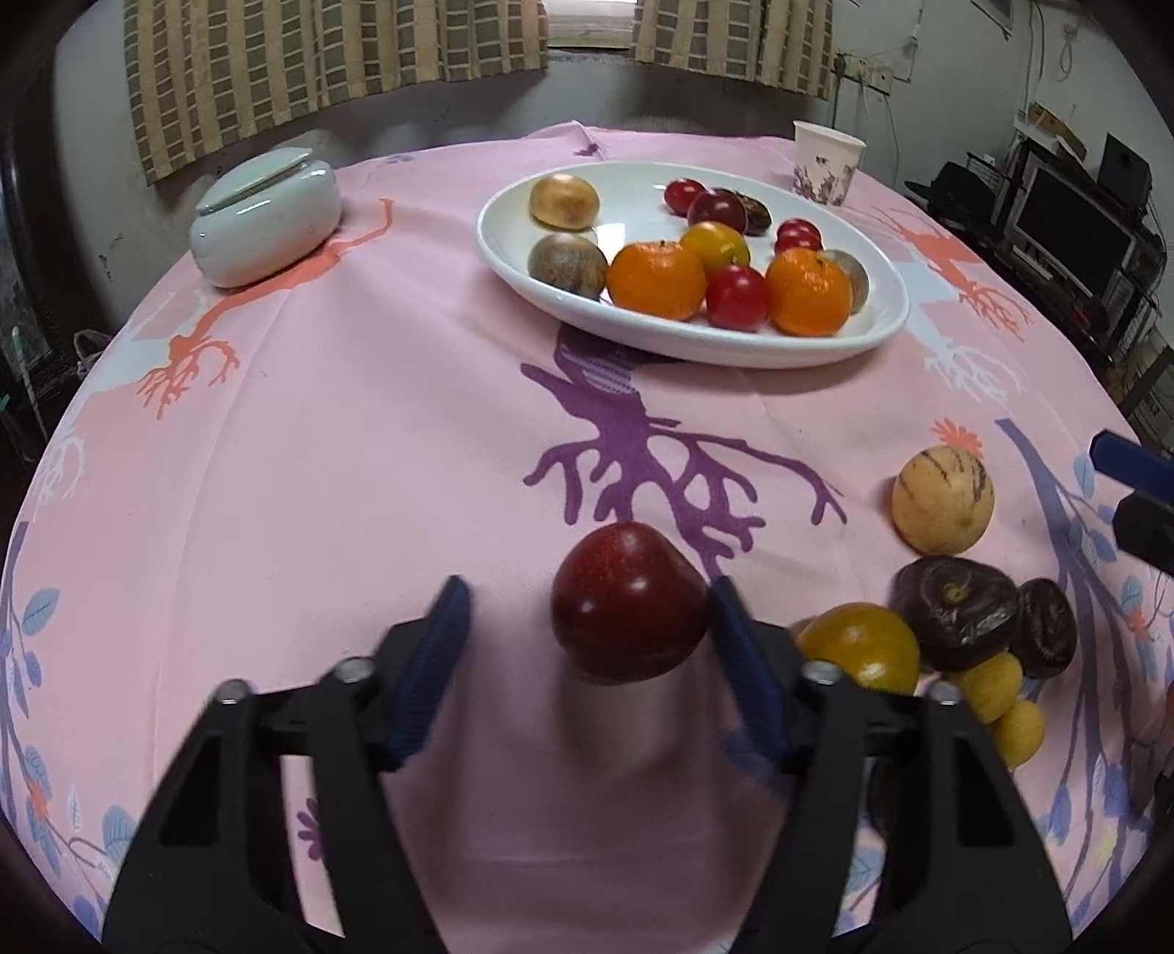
Could you estimate how far the white lidded jar is from the camera?
A: 575 millimeters
B: 224 millimeters
C: 922 millimeters
D: 359 millimeters
B: 224 millimeters
How wide does the hand have to open to take the dark red plum?
A: 26 millimeters
B: 54 millimeters
C: 37 millimeters
C: 37 millimeters
distance camera the dark red plum
A: 55 millimeters
B: 18 millimeters
C: 31 millimeters
D: 96 millimeters
D: 96 millimeters
